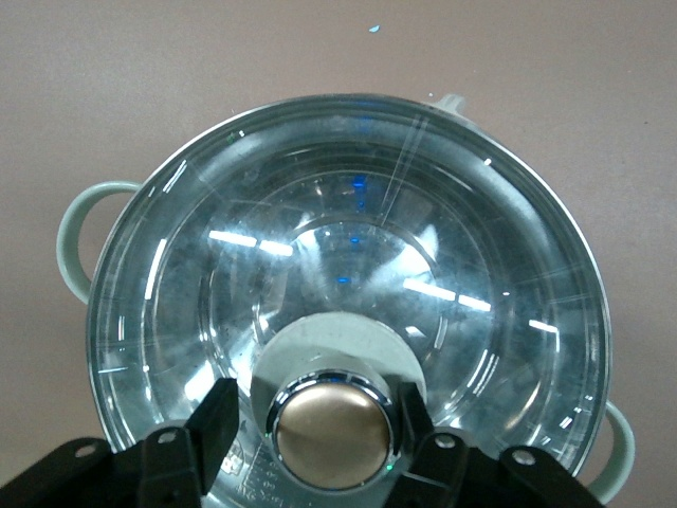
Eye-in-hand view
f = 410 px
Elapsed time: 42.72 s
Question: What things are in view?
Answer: Pot with side handles, glass lid, lid knob, black gripper fingers, tabletop

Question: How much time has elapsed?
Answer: 42.72 s

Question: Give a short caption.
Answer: A black gripper reaches around the knob of a clear glass lid on a pot with pale green handles.

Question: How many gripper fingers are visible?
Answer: Two

Question: Find the real distance, not the image one, between the point at <284, 70> and the smooth metallic tan knob @ <331, 430>. Report lengths in inches. Digits only.
Answer: 10

